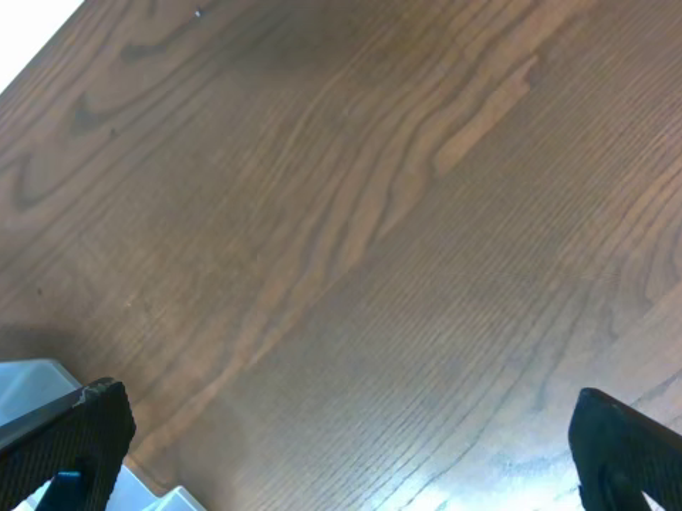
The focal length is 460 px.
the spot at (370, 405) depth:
36.6 cm
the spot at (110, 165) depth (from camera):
40.7 cm
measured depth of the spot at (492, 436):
35.1 cm
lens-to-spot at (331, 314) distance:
37.3 cm
